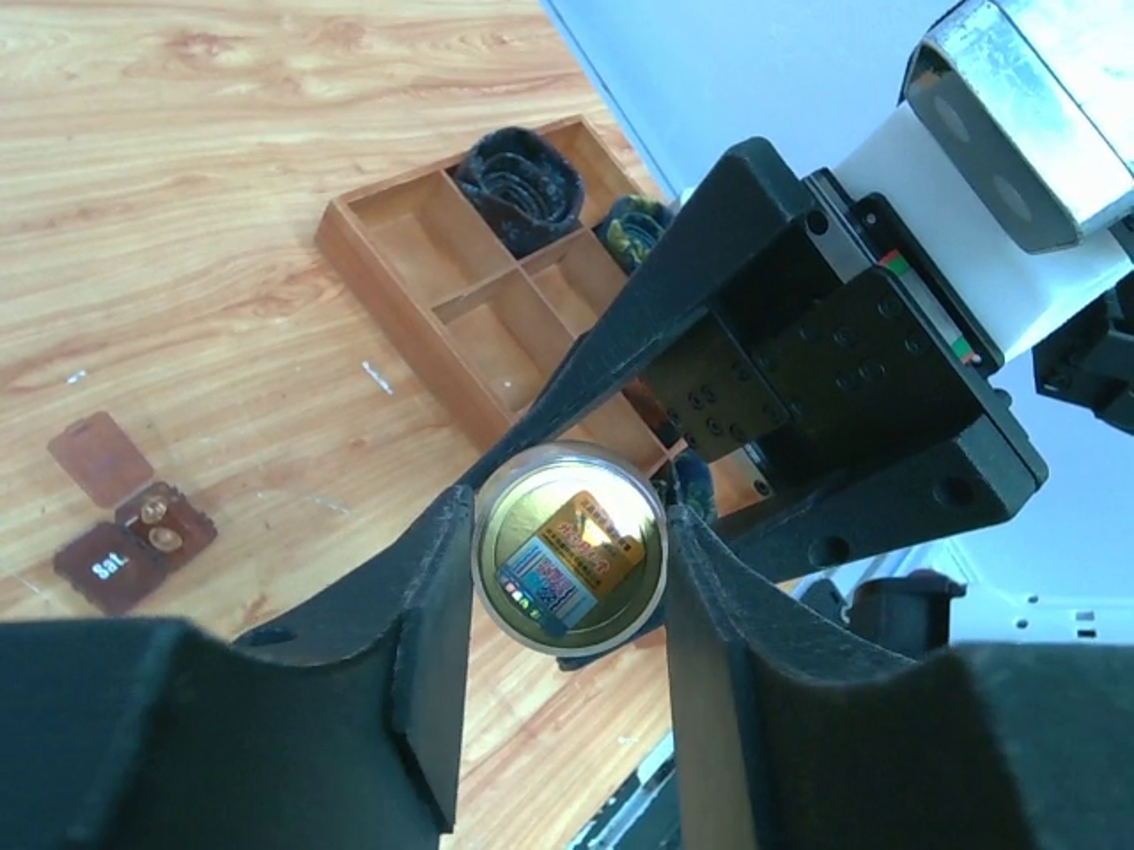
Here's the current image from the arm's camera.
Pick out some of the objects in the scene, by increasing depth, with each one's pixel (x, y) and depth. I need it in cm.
- wooden compartment box: [482, 328], 49.4 cm
- rolled dark necktie: [525, 190], 50.7 cm

